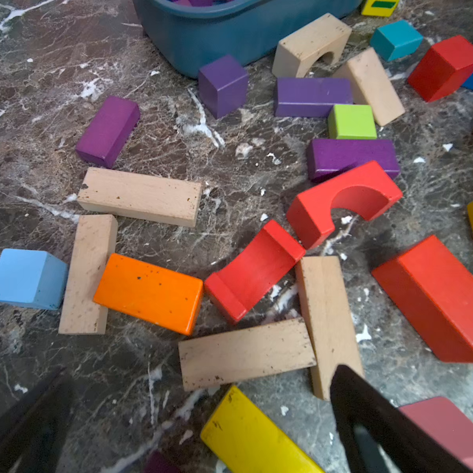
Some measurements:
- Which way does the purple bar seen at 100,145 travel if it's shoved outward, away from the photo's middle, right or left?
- Left.
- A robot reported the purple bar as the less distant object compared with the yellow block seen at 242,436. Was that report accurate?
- No.
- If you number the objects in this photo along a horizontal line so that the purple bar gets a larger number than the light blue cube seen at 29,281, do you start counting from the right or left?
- Left.
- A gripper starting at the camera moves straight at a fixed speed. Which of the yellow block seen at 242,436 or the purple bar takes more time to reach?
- The purple bar.
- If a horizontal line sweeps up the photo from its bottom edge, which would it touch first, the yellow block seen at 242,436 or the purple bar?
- The yellow block.
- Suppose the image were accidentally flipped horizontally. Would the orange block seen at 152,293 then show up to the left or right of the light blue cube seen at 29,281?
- Left.
